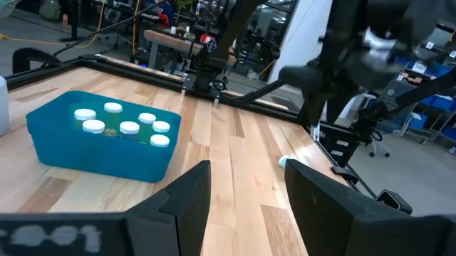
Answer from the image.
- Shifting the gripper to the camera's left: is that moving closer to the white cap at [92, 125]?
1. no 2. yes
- 2
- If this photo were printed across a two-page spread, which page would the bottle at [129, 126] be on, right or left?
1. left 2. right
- 1
